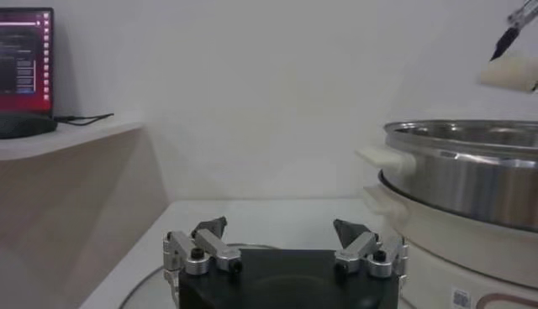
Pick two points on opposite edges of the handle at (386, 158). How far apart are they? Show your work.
Actual size ≈ 8.0 cm
Endpoints: (356, 150), (415, 167)
Apparent size = √((415 − 356)² + (167 − 150)²) = 61 px
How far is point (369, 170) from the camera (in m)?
0.694
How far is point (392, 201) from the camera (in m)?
0.349
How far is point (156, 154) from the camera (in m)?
0.694
